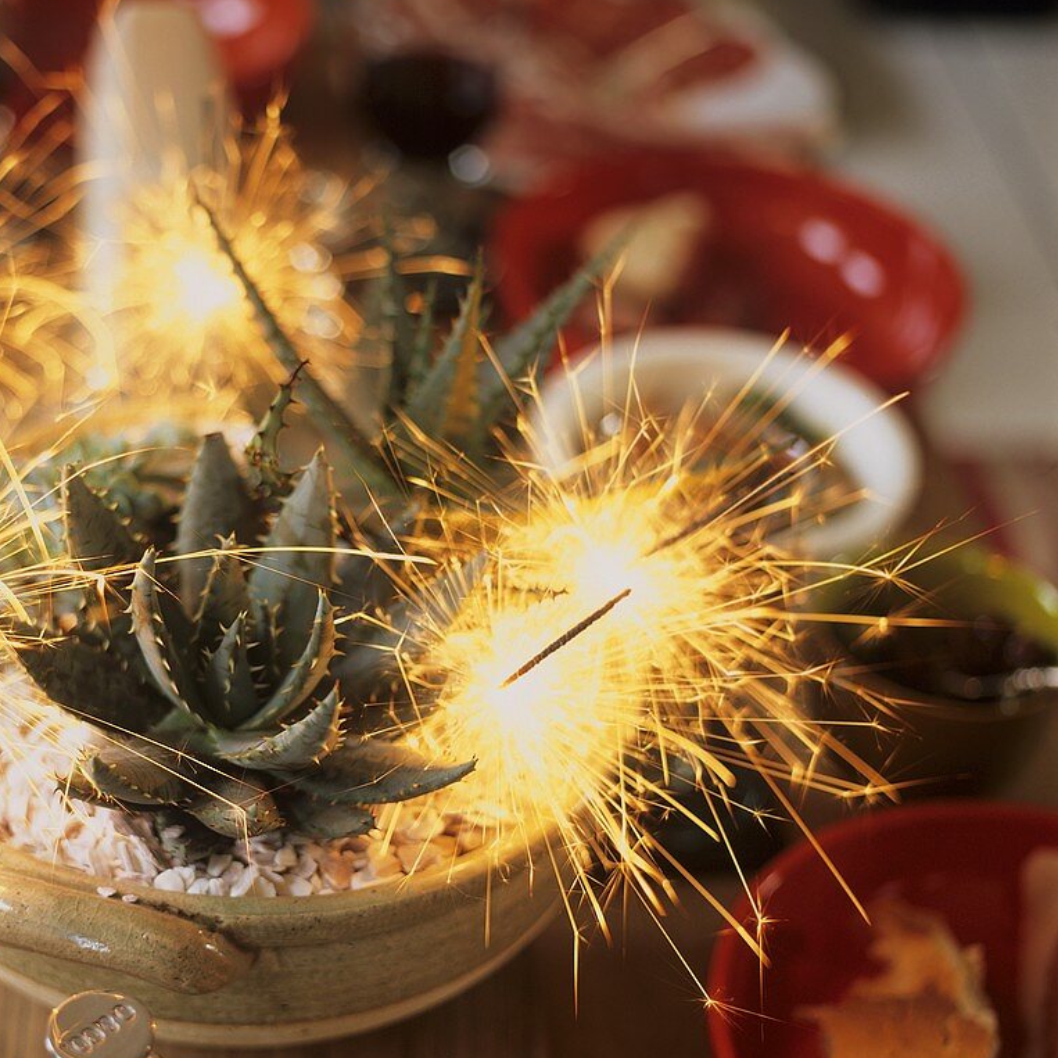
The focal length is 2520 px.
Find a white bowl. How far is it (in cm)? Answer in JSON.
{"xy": [777, 376], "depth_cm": 106.1}
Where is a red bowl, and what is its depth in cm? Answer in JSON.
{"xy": [757, 254], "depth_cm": 124.7}
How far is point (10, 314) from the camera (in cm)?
107.6
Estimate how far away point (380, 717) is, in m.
0.777
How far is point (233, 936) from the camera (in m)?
0.728
